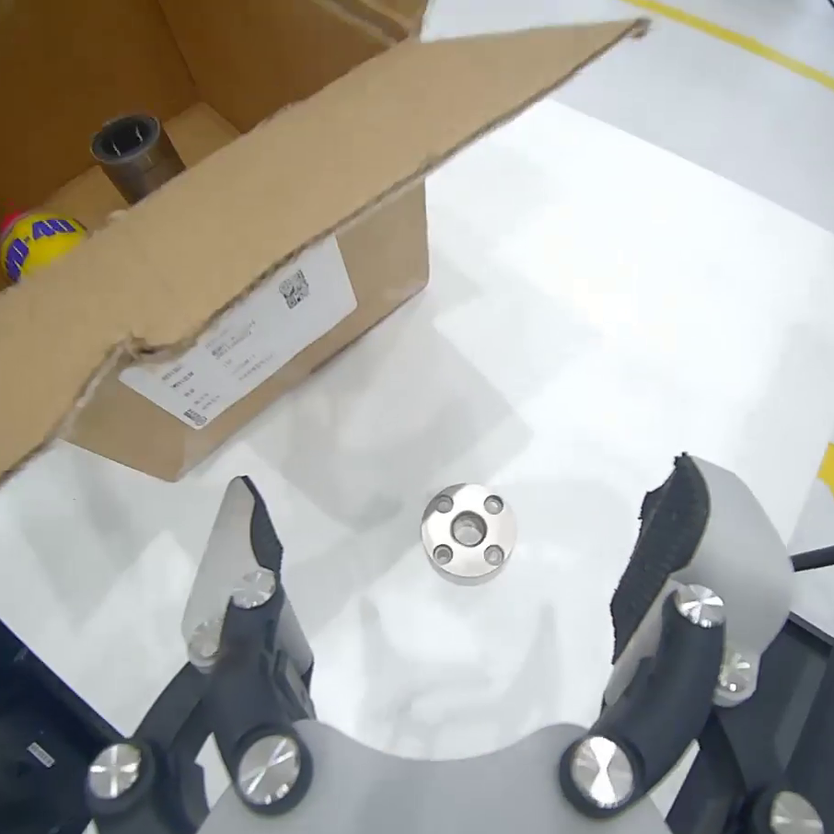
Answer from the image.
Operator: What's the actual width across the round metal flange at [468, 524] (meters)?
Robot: I'd put it at 0.056 m.
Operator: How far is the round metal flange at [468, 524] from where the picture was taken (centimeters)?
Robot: About 26.7 cm from the camera.
